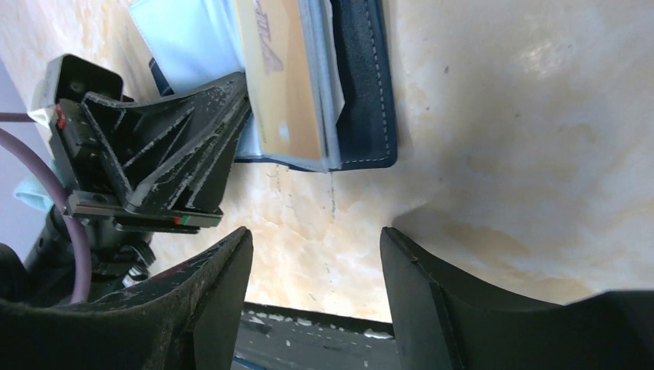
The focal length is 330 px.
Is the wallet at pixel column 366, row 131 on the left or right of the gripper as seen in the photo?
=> Right.
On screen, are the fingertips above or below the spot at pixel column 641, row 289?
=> Above.
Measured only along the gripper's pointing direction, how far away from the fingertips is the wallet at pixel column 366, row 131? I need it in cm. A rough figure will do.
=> 2 centimetres.
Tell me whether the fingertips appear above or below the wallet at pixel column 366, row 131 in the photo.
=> Below.
